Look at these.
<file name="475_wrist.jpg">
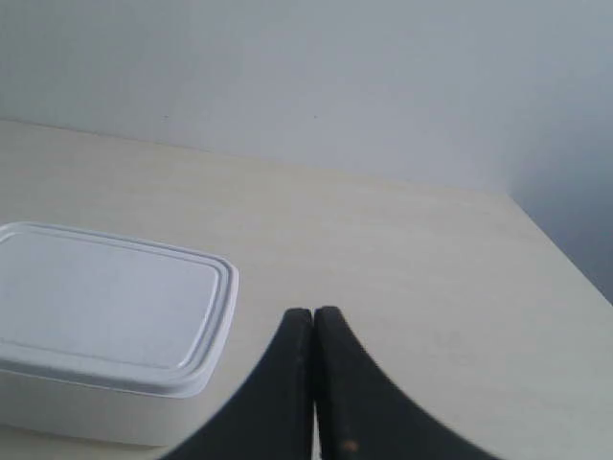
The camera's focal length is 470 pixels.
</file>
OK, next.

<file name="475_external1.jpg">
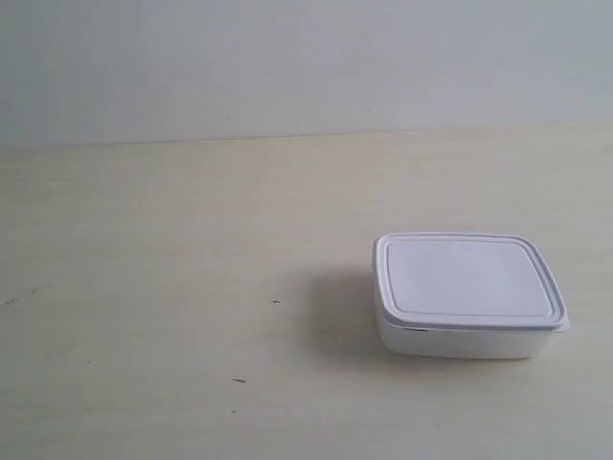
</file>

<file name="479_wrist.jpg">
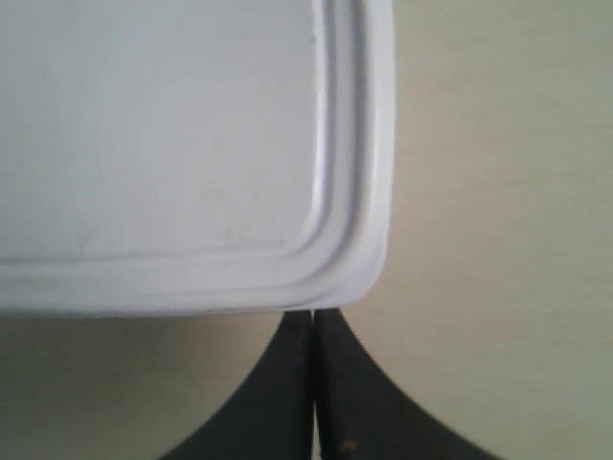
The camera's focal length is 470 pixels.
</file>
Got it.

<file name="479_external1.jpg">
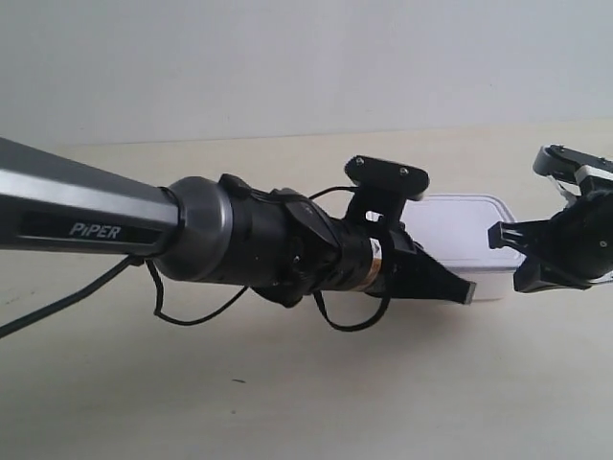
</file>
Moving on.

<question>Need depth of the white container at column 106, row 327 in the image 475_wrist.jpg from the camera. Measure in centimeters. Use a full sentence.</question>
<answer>The camera is separated from the white container at column 106, row 327 in the image 475_wrist.jpg by 28.7 centimeters.</answer>
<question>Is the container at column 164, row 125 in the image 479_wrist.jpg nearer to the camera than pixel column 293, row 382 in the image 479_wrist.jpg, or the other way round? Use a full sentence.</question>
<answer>Between pixel column 293, row 382 in the image 479_wrist.jpg and the container at column 164, row 125 in the image 479_wrist.jpg, the one that comes first in depth is pixel column 293, row 382 in the image 479_wrist.jpg.</answer>
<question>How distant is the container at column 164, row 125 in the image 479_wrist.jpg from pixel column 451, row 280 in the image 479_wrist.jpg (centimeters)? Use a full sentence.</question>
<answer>The distance separating pixel column 451, row 280 in the image 479_wrist.jpg and the container at column 164, row 125 in the image 479_wrist.jpg is roughly 11.8 centimeters.</answer>
